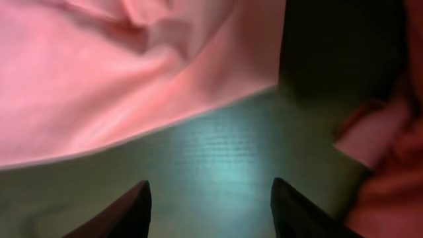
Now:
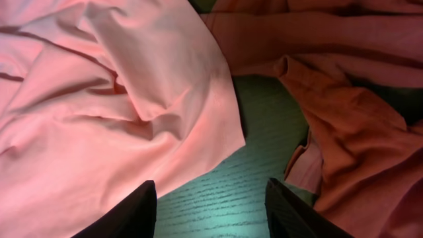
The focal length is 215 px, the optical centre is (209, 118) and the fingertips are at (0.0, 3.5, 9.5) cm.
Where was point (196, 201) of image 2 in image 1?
[203, 148]
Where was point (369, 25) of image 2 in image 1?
out of view
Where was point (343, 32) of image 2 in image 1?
out of view
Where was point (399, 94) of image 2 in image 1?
out of view
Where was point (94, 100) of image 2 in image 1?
out of view
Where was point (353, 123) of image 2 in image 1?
out of view
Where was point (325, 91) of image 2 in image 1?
out of view
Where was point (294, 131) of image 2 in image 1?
[369, 75]
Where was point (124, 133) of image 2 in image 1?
[102, 36]
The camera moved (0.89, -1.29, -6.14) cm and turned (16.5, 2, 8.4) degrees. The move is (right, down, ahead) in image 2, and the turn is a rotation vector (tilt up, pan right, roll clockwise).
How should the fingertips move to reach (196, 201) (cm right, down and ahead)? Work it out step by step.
In image 1: (203, 148)
Lens distortion: small
With the camera's turn undone = (203, 148) rotated by (-16.5, -2, -8.4) degrees = (204, 217)
Parallax in y = 217 − 201 = 16 px
Pixels from centre = 217 − 118 = 99 px
Depth = (focal length × move down − pixels from centre × move ahead) / parallax = (215 × (-1.29) − 99 × (-6.14)) / 16 = (-277.35 − (-607.86)) / 16 = 330.51 / 16 = 20.7 cm
Right of the camera = (x − centre x) × depth / focal length = (196 − 209) × 20.7 / 215 = -1.3 cm
Down from the camera = (y − centre y) × depth / focal length = (201 − 118) × 20.7 / 215 = 8.0 cm
Offset = (right, down, depth) − fingertips = (-1.3, 8.0, 20.7) − (0.0, 3.5, 9.5) = (-1.3, 4.5, 11.2) cm
If I closed now, would that point be between the fingertips? no
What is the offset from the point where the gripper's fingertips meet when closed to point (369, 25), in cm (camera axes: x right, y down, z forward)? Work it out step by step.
In image 1: out of view, so can't triangulate
Depth by eye ≈ 14.8 cm
Right of the camera ≈ 11.2 cm
Down from the camera ≈ -6.5 cm
Offset = (right, down, depth) − fingertips = (11.2, -6.5, 14.8) − (0.0, 3.5, 9.5) = (11.2, -10.0, 5.3) cm
If I closed now, would that point be between the fingertips? no
